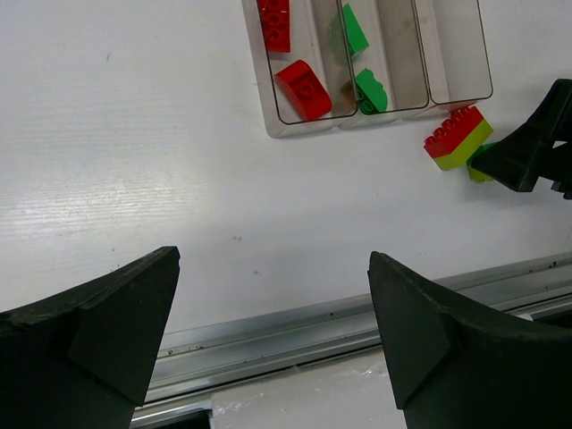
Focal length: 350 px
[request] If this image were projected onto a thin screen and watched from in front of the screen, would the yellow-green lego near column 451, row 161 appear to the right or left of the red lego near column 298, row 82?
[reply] right
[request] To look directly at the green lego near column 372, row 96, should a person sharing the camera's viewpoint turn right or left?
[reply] right
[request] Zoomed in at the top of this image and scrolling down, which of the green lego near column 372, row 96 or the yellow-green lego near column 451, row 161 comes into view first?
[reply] the green lego
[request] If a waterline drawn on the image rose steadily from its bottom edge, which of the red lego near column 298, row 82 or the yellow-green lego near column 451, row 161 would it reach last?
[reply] the red lego
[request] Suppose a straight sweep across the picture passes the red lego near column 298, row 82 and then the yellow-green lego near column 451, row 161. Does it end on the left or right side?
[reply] right
